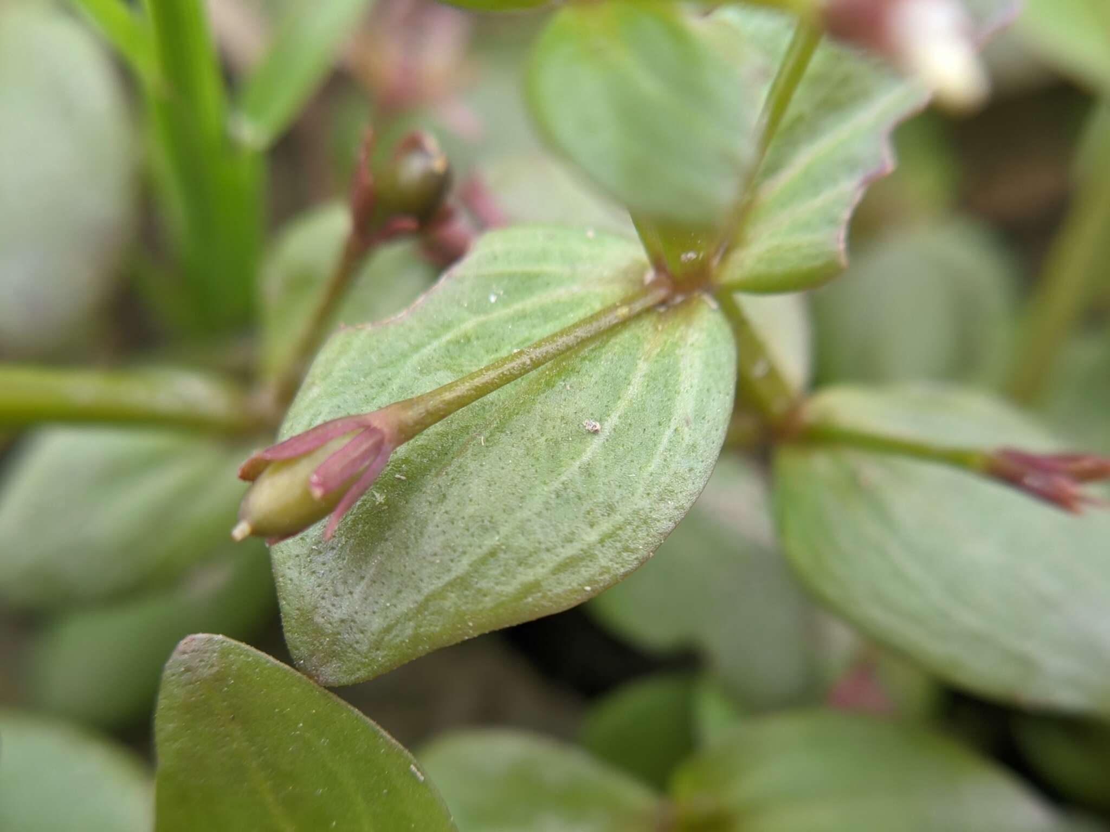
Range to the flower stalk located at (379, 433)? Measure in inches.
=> 1.4
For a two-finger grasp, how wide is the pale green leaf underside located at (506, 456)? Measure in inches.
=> 0.4
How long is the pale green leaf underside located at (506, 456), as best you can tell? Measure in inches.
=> 0.5
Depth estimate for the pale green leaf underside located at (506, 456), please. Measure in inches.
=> 1.5
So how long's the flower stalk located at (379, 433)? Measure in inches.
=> 0.5
